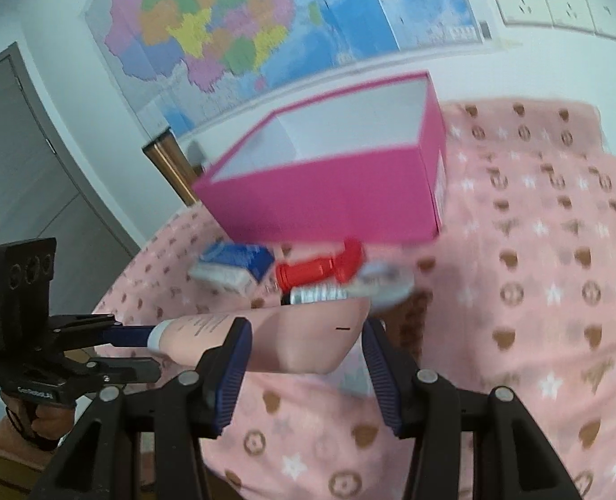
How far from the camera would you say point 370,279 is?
0.722ft

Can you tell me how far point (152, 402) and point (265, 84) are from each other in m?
0.548

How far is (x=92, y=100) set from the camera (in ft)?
2.311

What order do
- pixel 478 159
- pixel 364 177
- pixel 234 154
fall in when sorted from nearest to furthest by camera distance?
pixel 364 177 → pixel 478 159 → pixel 234 154

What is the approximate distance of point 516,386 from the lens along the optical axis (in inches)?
4.76

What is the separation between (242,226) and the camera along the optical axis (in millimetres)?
355

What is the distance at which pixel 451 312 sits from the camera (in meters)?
0.186

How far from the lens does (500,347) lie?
0.146 meters

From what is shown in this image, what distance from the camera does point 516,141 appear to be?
11.83 inches

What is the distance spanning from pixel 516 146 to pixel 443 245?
23.7 cm

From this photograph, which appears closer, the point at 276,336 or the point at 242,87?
the point at 276,336

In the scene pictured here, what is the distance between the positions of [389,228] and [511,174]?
0.183m

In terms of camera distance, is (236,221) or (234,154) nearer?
(236,221)

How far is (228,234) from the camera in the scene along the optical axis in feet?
1.282

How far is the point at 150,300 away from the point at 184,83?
505mm

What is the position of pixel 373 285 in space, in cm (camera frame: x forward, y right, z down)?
(20.9, 5.1, 2.7)

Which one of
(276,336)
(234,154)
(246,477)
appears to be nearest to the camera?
(276,336)

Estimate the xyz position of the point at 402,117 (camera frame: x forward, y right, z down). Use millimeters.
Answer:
(379, 148, -209)

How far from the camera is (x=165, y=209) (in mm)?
1053

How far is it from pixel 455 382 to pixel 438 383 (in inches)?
4.18

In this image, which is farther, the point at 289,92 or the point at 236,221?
the point at 289,92

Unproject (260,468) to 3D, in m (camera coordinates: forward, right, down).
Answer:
(0.150, -0.034, 0.158)

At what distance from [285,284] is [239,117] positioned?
0.464 meters
